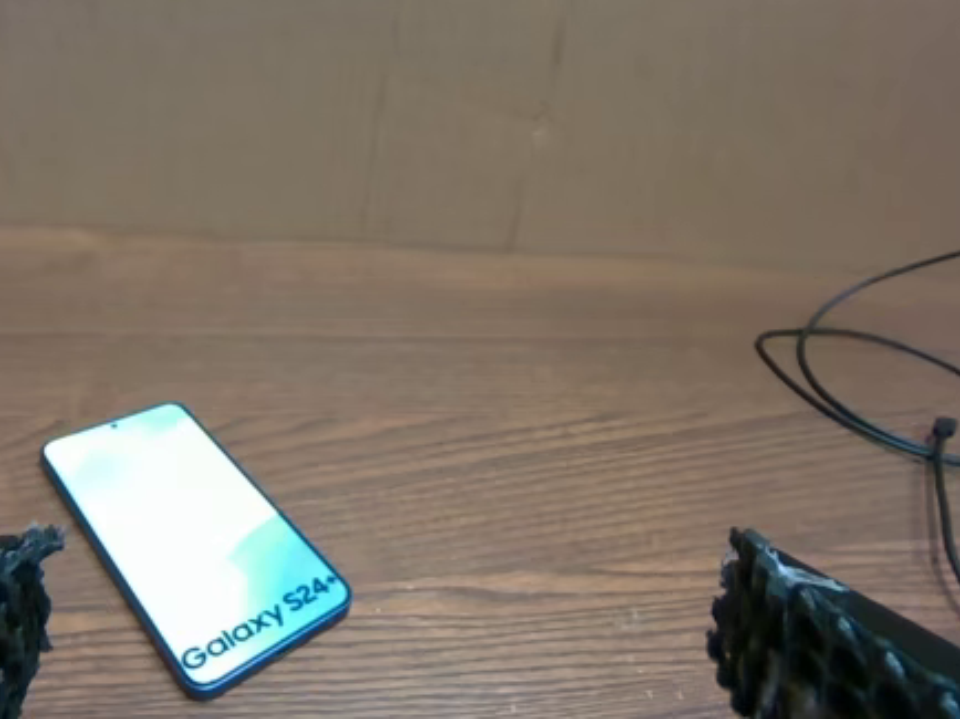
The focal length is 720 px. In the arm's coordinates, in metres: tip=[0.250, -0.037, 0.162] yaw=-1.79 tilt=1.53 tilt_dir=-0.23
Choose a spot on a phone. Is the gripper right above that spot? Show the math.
Phone: pixel (235, 589)
Where the gripper would land: below the image
Gap right in the image: about -0.035 m
Gap up in the image: about 0.136 m
Image right, in the arm's axes = (cos(yaw), sin(yaw)) = (cos(-1.79), sin(-1.79)) = (-0.217, -0.976)
Image up, in the arm's axes = (-sin(yaw), cos(yaw)) = (0.976, -0.217)
Move = gap right * image right + gap up * image up = -0.035 * (-0.217, -0.976) + 0.136 * (0.976, -0.217) = (0.140, 0.005) m
Goal = tip + move = (0.250, -0.037) + (0.140, 0.005) = (0.390, -0.032) m
Distance to move = sqrt(0.140^2 + 0.005^2) = 0.140 m
Lined up (within 0.02 m)? 0.140 >= 0.02, so no
